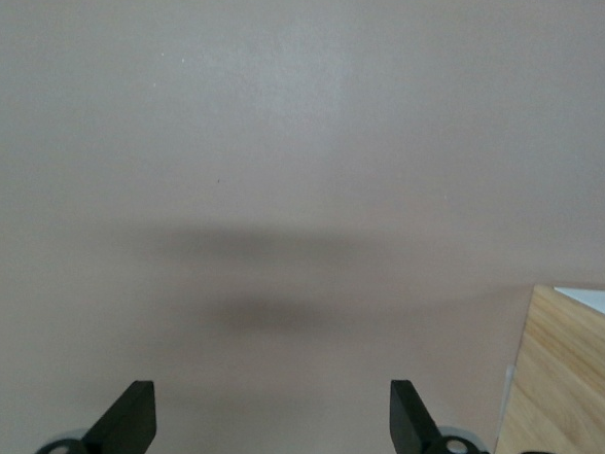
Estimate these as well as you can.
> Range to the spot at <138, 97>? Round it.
15 in.
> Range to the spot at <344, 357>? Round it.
19 in.
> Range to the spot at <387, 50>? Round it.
16 in.
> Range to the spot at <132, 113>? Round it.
16 in.
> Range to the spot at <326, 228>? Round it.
17 in.
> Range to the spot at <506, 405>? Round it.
19 in.
